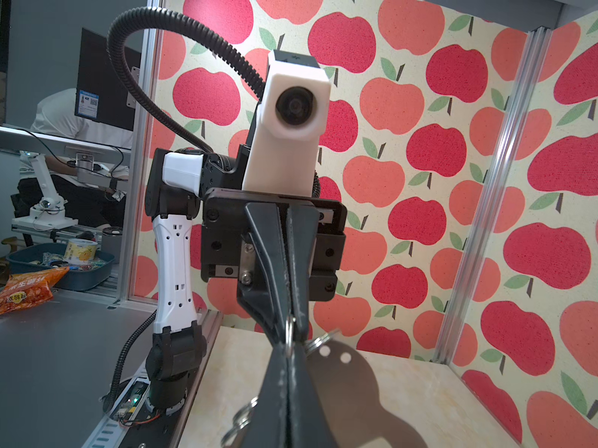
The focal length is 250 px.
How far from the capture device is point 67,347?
0.52m

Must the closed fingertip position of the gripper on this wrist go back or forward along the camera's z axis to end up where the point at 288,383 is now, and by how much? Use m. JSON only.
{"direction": "back", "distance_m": 0.022}

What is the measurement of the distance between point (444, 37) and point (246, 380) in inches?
38.98

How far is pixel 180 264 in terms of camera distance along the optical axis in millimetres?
452

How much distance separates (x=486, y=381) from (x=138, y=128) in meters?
1.15

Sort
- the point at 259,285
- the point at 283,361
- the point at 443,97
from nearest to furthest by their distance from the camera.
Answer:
the point at 283,361
the point at 259,285
the point at 443,97

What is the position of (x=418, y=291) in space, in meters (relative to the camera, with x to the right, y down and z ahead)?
(0.383, 0.201, 0.842)

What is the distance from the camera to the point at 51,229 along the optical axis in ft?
3.19

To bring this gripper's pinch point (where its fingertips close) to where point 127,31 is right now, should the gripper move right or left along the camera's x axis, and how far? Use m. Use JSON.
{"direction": "left", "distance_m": 0.077}

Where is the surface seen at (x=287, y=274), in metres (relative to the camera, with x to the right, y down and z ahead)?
(-0.006, 0.022, 0.120)

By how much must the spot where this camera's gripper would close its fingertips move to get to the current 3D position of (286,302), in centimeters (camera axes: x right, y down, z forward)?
(0.1, -1.6, 1.1)

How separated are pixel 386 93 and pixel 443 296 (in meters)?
0.63

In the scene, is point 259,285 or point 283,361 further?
point 259,285

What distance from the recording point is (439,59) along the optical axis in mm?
722

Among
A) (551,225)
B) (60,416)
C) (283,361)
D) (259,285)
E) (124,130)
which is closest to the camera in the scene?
(283,361)

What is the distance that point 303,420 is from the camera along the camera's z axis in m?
0.06

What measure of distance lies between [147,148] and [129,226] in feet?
0.70

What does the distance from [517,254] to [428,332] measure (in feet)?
1.14

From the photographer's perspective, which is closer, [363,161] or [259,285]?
[259,285]

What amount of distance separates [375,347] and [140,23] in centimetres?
94.1

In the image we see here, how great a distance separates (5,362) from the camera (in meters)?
0.46

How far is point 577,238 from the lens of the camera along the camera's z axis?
1.929 ft

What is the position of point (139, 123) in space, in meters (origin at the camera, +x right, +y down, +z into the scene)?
(-0.435, -0.257, 0.650)

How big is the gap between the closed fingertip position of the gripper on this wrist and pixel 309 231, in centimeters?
6.5

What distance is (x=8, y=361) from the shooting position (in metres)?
0.46

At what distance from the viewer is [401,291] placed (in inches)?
32.91

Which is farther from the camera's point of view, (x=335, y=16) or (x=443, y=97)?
(x=443, y=97)
